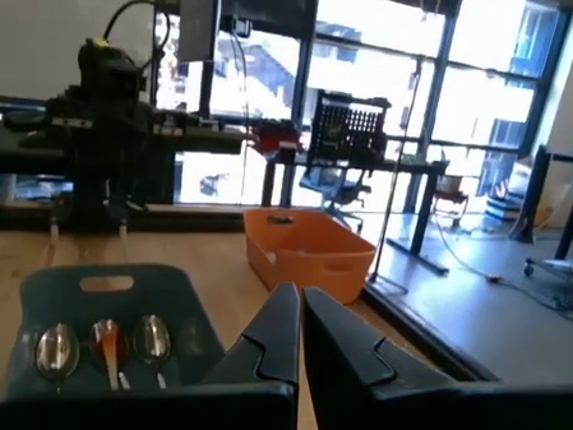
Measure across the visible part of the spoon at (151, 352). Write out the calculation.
True size ≈ 3.3 cm
Edge pixels: (135, 352), (170, 352)
Size in pixels = 170 − 135 = 35 px
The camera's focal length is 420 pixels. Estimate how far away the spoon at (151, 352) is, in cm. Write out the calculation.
Depth = focal length × true size ÷ size in pixels = 420 × 3.3 ÷ 35 = 39.6 cm
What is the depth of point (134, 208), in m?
0.771
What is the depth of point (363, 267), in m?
0.531
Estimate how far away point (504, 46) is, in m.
4.365
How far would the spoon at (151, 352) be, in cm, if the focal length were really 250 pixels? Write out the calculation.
Depth = focal length × true size ÷ size in pixels = 250 × 3.3 ÷ 35 = 23.6 cm
